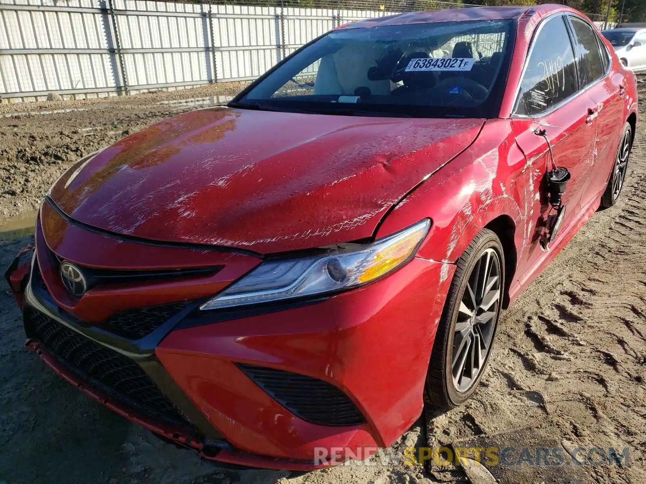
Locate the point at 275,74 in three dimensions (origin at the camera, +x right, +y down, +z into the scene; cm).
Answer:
(-31, -110, 314)

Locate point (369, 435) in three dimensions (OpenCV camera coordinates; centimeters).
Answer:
(15, 61, 151)

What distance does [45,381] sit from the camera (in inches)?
89.7

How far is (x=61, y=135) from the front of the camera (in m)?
6.60

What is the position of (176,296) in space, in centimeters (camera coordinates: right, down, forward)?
(-44, 16, 145)

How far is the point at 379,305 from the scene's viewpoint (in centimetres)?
143

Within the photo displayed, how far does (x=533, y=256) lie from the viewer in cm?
256

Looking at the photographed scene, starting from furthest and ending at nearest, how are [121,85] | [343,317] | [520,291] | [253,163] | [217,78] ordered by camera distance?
[217,78] > [121,85] > [520,291] > [253,163] > [343,317]

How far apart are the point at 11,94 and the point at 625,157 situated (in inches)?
455

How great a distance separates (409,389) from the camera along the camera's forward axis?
1.61 metres

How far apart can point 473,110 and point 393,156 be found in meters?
0.67

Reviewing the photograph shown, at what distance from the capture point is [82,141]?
6.29 meters

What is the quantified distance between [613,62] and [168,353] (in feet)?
13.9

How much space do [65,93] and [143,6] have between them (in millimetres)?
3240

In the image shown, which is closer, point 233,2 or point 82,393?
point 82,393

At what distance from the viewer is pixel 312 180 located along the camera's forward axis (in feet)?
5.61

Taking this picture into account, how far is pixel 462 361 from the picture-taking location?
202 centimetres

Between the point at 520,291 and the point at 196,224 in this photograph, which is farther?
the point at 520,291

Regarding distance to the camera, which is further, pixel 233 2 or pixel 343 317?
pixel 233 2

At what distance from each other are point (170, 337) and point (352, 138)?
1110 millimetres

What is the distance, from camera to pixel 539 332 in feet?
8.72

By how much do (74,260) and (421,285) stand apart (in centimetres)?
115

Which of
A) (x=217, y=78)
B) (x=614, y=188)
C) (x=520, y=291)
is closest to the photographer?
(x=520, y=291)
